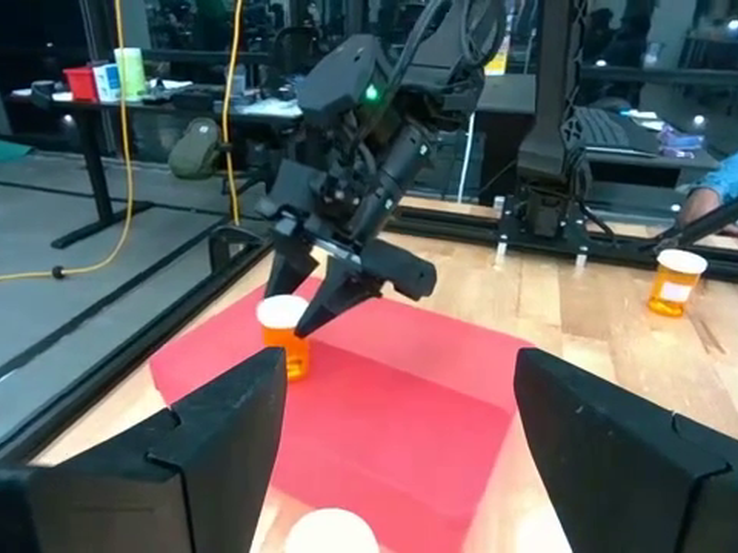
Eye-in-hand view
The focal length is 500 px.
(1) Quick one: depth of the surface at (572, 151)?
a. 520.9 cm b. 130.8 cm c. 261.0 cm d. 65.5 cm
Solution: d. 65.5 cm
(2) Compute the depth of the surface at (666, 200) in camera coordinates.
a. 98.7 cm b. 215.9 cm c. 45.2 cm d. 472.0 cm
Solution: a. 98.7 cm
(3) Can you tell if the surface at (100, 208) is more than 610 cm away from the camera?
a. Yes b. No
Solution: b. No
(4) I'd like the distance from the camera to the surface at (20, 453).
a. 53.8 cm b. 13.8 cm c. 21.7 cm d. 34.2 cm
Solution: d. 34.2 cm
